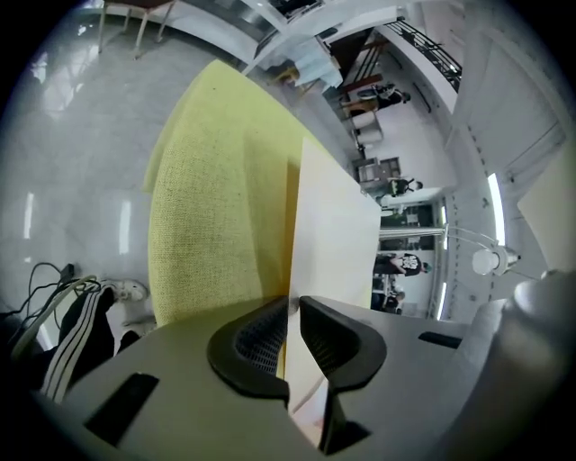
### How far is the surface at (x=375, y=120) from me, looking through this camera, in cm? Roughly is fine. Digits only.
299

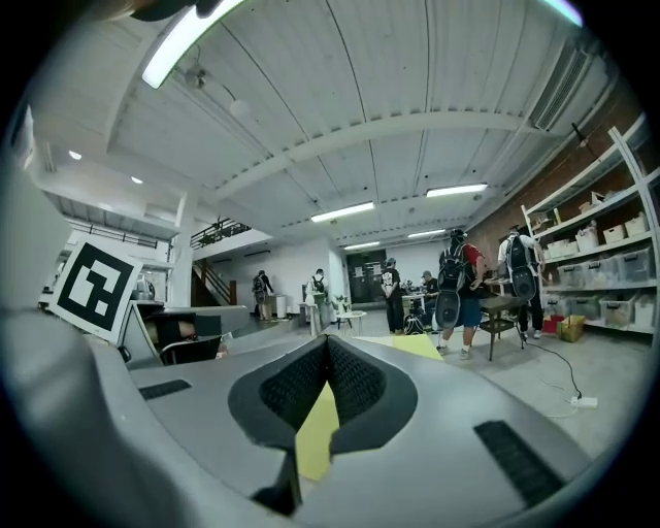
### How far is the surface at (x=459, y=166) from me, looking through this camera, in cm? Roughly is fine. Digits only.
206

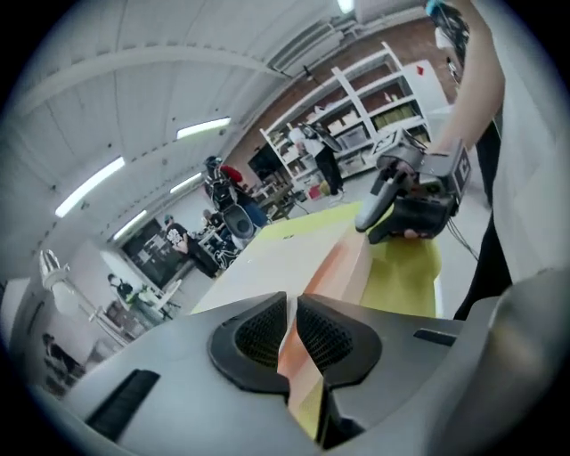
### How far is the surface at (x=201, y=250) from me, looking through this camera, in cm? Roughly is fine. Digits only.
245

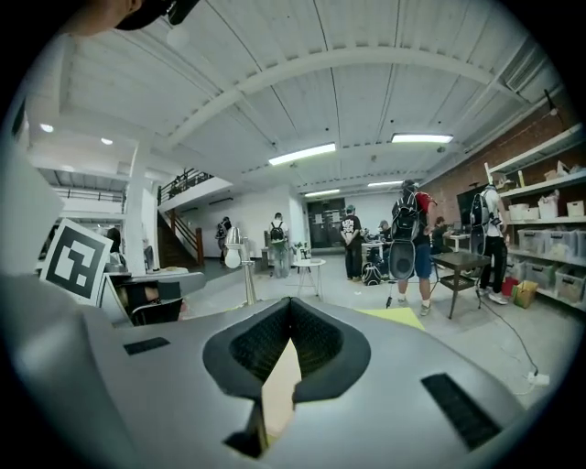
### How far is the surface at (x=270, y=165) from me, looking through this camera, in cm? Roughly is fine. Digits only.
335

